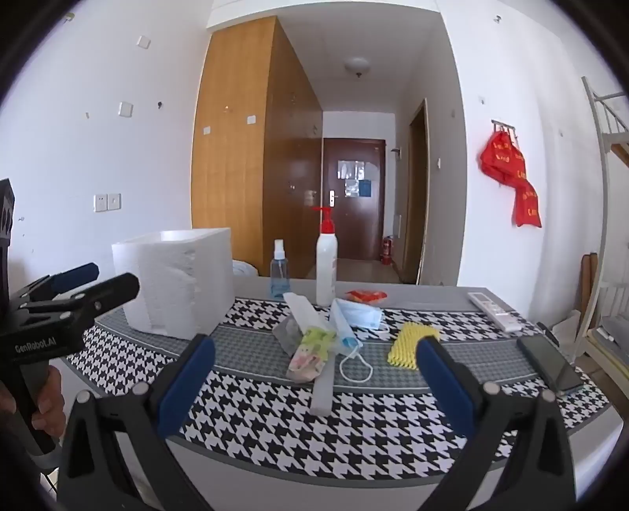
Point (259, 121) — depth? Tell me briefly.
From where the picture was taken, point (259, 121) is about 1.36 m away.

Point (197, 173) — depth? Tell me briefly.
From where the picture was taken, point (197, 173) is about 1.52 m away.

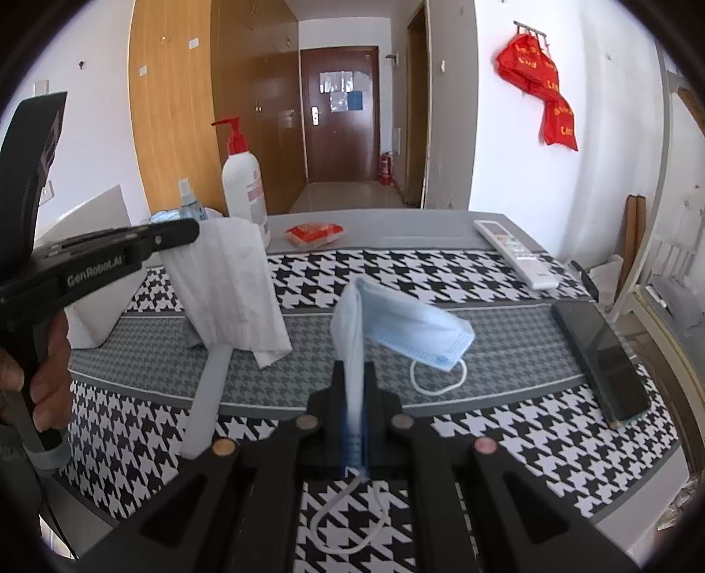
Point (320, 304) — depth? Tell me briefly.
From where the picture was taken, point (320, 304) is about 0.28 m away.

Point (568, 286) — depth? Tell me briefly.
From where the picture was taken, point (568, 286) is about 0.29 m away.

